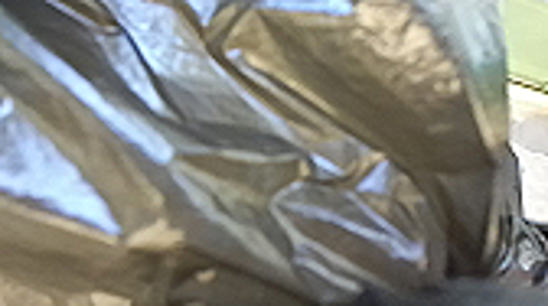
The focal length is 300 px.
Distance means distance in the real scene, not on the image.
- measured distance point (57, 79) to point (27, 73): 1.2 cm
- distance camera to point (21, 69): 12.2 cm
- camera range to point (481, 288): 11.7 cm
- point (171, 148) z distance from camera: 13.9 cm
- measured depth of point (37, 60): 12.3 cm
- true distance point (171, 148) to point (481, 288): 14.3 cm
